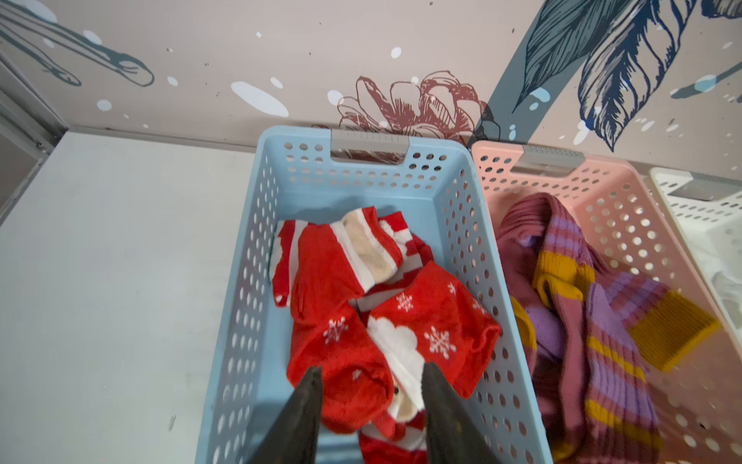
the blue basket located at column 305, row 186 distance from viewpoint: 30.6 cm
lateral move to align with the blue basket located at column 305, row 186: Left: 7.5 cm
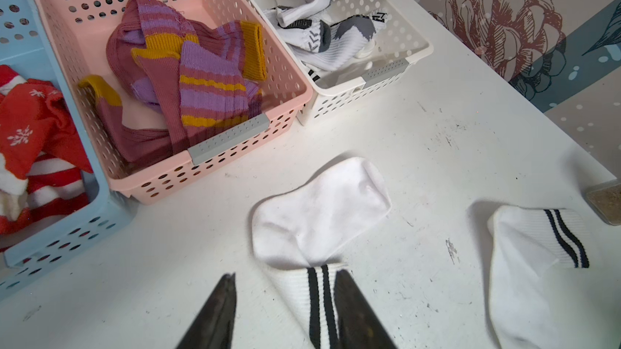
the white sock located at column 540, row 237 distance from viewpoint: 32.5 cm
lateral move to align with the blue basket located at column 1, row 35: Left: 33.7 cm
